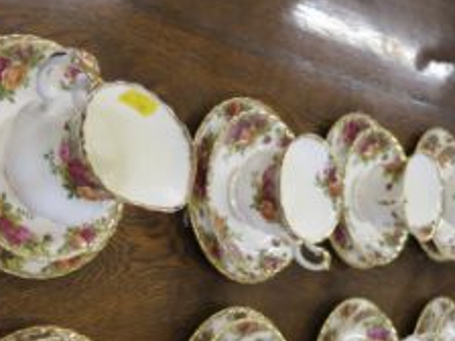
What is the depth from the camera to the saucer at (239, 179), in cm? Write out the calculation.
Edge pixels: (240, 97), (240, 283)
Real span parallel to the image plane: about 21.1 cm
Span in the image = 283 - 97 = 186 px
Focal length: about 850 px
Depth = focal length * real span / span in the image = 850 * 21.1 / 186 = 96.4 cm
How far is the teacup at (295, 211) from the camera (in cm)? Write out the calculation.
Edge pixels: (305, 133), (305, 269)
Real span parallel to the image plane: about 15.4 cm
Span in the image = 269 - 133 = 136 px
Depth = focal length * real span / span in the image = 850 * 15.4 / 136 = 96.2 cm
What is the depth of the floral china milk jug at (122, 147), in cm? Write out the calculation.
Edge pixels: (130, 82), (130, 206)
Real span parallel to the image plane: about 10.7 cm
Span in the image = 206 - 82 = 124 px
Depth = focal length * real span / span in the image = 850 * 10.7 / 124 = 73.3 cm
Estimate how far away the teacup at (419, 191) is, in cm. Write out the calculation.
Edge pixels: (422, 152), (422, 240)
Real span parallel to the image plane: about 12.2 cm
Span in the image = 240 - 152 = 88 px
Depth = focal length * real span / span in the image = 850 * 12.2 / 88 = 117.8 cm
